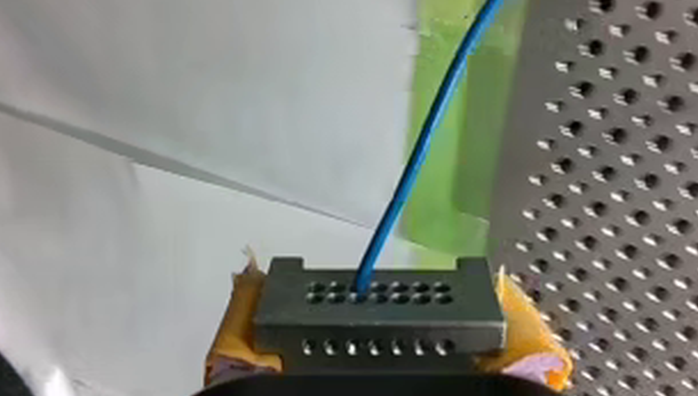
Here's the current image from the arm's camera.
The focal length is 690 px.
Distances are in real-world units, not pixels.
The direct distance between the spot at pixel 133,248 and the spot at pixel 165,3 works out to 179 millimeters.
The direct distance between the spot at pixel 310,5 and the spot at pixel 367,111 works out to 62 millimeters.
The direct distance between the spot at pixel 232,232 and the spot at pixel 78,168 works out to 120 millimeters.
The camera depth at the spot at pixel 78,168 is 475 millimeters.
